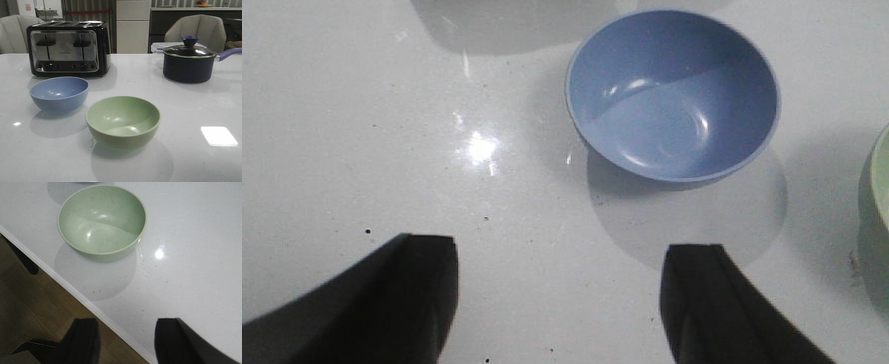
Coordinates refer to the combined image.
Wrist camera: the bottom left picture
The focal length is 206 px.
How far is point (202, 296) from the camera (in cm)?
32.2
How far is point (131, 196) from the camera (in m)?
0.327
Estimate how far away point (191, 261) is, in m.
0.350
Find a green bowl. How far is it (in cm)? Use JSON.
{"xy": [102, 220], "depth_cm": 36.8}
